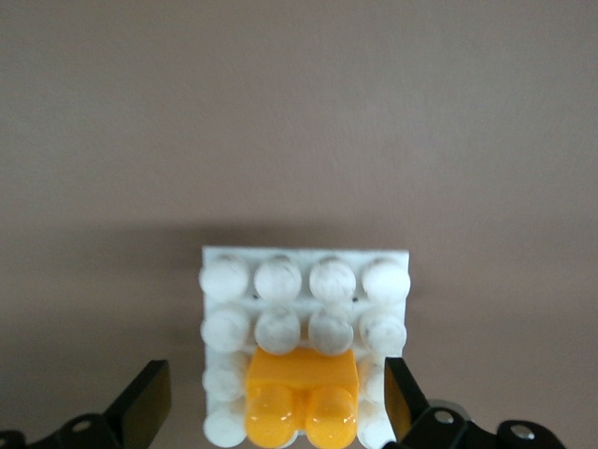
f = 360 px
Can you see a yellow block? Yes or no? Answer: yes
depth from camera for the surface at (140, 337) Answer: 23.1 centimeters
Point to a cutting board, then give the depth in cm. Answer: not in this picture
